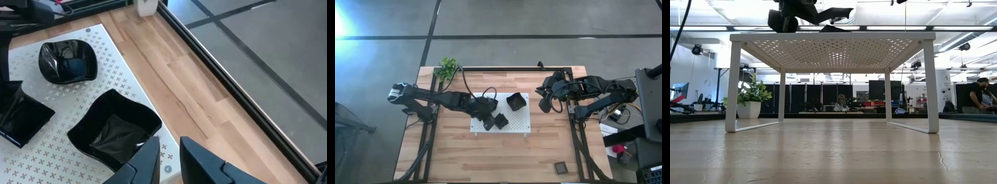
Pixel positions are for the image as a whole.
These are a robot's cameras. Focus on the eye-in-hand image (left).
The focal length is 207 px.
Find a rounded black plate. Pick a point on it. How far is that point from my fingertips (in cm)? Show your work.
Where the fingertips would meet: pixel (174, 147), depth: about 10.9 cm
Rounded black plate: pixel (67, 60), depth: about 31.4 cm
Forward = object depth - fingertip depth = 31.4 - 10.9 = 20.5 cm
Right of the fingertips: about -14.4 cm
Down from the fingertips: about -9.8 cm
Distance = sqrt(forward^2 + right^2 + down^2) = sqrt(20.5^2 + (-14.4)^2 + (-9.8)^2) = 26.9 cm
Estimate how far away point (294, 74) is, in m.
1.731
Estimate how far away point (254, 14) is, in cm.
212.8
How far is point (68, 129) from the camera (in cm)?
29.0
